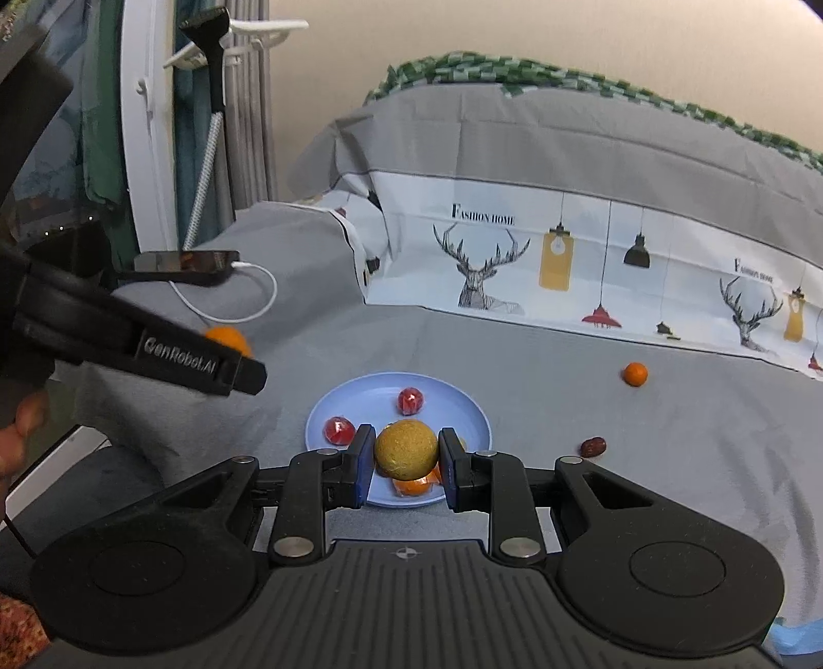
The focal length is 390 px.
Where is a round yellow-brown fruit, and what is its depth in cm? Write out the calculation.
Pixel: (406, 447)
Endpoints: (406, 419), (406, 481)
Size in the image = 481 - 419 = 62 px
Physical size ≈ 2.2 cm
Distance = focal length · physical size / size in the image = 390 · 2.2 / 62 = 13.8 cm
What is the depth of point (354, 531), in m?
0.32
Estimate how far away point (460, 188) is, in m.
0.72
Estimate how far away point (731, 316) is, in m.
0.60
